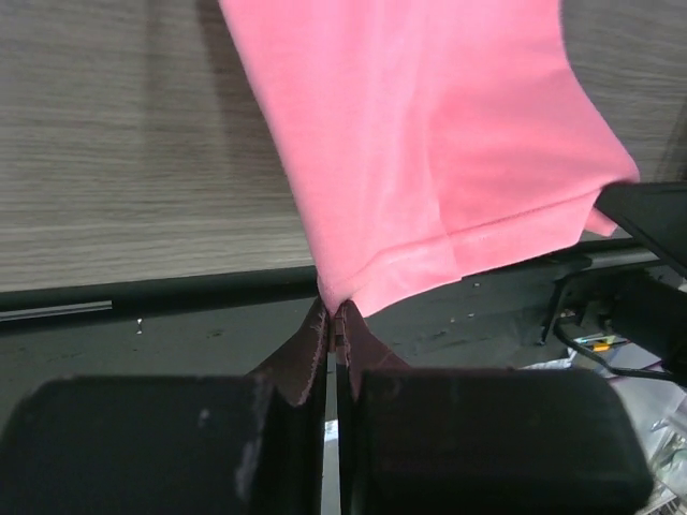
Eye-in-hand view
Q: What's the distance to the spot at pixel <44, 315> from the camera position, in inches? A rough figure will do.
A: Approximately 8 inches.
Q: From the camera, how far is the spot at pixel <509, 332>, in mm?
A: I'd say 352 millimetres.
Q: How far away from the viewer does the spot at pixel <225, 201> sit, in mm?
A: 208 millimetres from the camera.
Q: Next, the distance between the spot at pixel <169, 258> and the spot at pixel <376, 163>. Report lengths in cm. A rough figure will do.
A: 11 centimetres
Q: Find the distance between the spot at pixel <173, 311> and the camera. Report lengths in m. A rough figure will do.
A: Somewhere near 0.22 metres.
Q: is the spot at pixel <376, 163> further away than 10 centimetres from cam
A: Yes.
